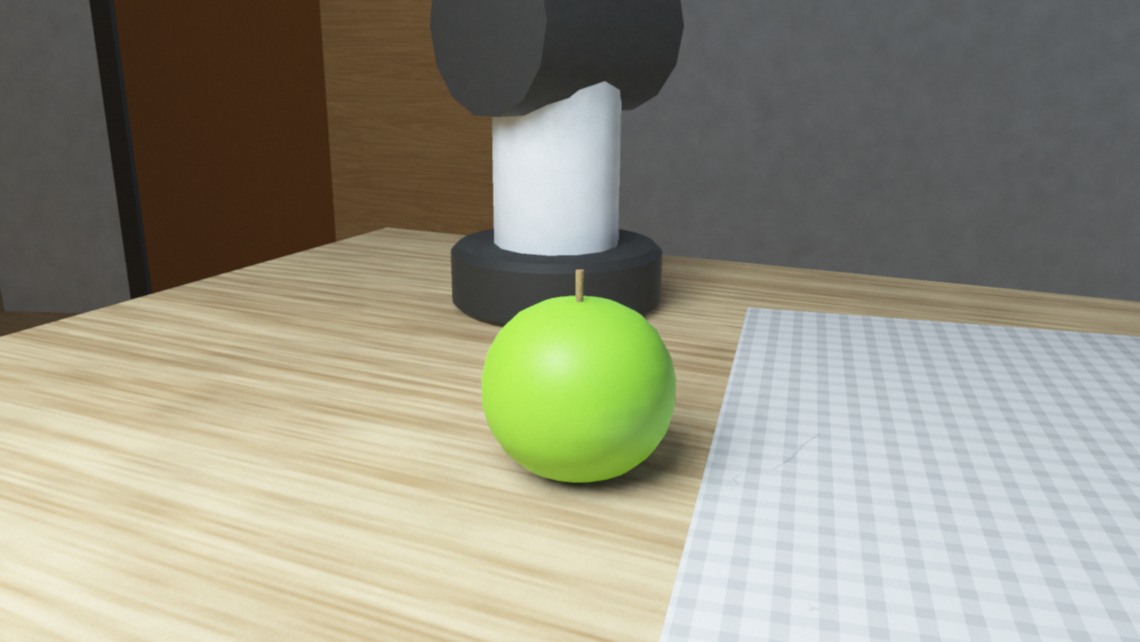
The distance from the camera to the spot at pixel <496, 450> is 31.4 cm.
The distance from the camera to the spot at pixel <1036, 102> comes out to 247.2 cm.
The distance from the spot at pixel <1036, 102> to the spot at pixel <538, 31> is 249.5 cm.
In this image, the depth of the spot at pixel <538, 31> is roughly 40.2 cm.
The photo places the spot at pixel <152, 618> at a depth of 22.0 cm.
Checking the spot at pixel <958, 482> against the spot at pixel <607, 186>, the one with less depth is the spot at pixel <958, 482>.
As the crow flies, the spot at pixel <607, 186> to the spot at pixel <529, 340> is 21.0 cm.
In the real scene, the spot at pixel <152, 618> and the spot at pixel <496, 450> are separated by 12.5 cm, point to point.
